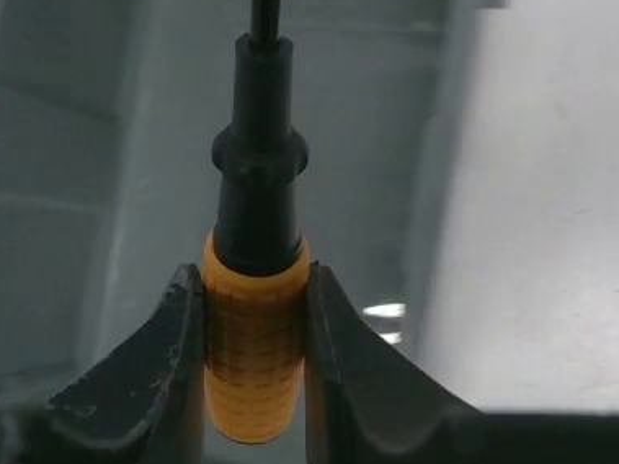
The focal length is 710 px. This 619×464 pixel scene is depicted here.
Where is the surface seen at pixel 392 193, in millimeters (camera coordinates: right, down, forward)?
(56, -27, 491)

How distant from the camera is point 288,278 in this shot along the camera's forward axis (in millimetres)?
123

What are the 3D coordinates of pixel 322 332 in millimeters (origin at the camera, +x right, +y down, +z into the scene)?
(2, 14, 104)

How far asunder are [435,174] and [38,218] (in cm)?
27.9

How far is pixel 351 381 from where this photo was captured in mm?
87

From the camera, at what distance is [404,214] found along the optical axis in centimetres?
48.9

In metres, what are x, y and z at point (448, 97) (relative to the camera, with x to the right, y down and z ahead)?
(0.072, -0.071, 0.369)

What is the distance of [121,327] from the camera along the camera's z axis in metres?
0.546

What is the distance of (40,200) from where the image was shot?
0.479 m

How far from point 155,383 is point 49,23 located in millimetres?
443

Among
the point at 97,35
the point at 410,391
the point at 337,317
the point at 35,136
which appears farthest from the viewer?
the point at 97,35

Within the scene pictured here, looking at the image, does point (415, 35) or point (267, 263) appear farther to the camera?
point (415, 35)

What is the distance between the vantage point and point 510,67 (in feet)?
1.559

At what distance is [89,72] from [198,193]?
122mm

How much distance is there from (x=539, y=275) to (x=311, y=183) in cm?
16.5

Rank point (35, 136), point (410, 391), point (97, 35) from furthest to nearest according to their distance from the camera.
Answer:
point (97, 35) > point (35, 136) > point (410, 391)

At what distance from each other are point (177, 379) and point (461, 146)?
420 mm

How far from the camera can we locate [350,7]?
0.503 metres

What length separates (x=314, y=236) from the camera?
506 millimetres

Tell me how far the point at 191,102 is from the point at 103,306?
0.174m

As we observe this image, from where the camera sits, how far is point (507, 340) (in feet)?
1.545

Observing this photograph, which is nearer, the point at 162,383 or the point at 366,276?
the point at 162,383

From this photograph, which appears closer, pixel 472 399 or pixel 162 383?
pixel 162 383
